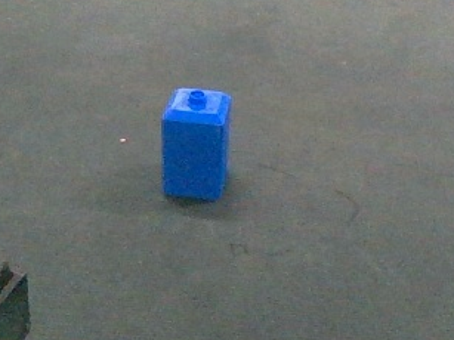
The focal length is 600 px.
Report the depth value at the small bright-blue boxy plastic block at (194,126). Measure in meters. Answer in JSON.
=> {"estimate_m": 0.421}
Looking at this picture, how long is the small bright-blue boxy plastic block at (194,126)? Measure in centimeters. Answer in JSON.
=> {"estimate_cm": 8.2}
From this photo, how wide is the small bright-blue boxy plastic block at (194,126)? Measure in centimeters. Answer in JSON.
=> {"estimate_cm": 4.8}
